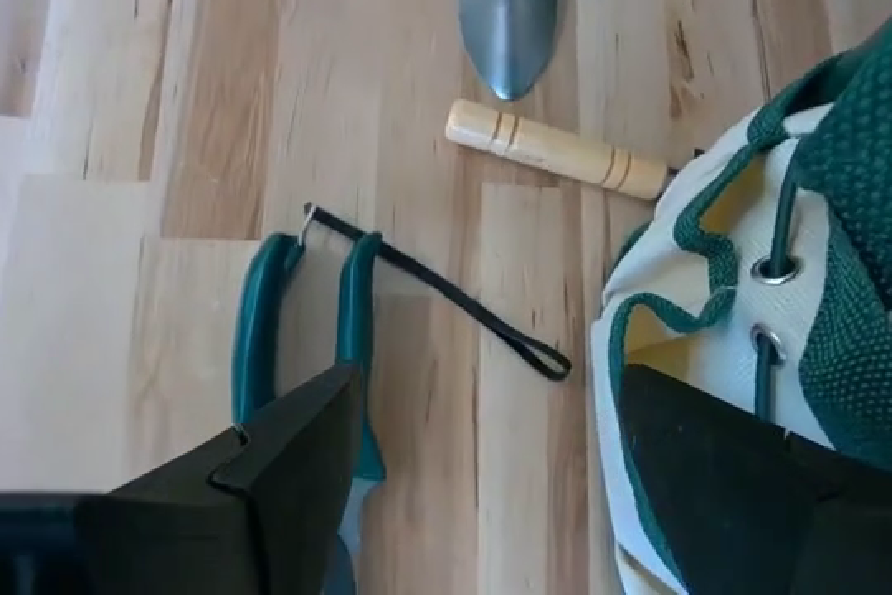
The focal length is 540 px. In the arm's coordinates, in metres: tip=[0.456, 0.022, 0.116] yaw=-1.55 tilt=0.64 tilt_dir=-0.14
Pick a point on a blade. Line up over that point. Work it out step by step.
Blade: at (504, 40)
Spot straight below the gripper: (442, 424)
Gap right in the image ≈ 0.026 m
Gap up in the image ≈ 0.166 m
Image right, in the arm's axes = (cos(yaw), sin(yaw)) = (cos(-1.55), sin(-1.55)) = (0.021, -1.000)
Image up, in the arm's axes = (-sin(yaw), cos(yaw)) = (1.000, 0.021)
Move = gap right × image right + gap up × image up = 0.026 × (0.021, -1.000) + 0.166 × (1.000, 0.021) = (0.167, -0.023) m
Target = tip + move = (0.456, 0.022) + (0.167, -0.023) = (0.623, -0.001) m
Length of the move = √(0.167² + (-0.023)²) = 0.169 m
Lined up before the move (within 0.02 m)? 0.169 ≥ 0.02, so no
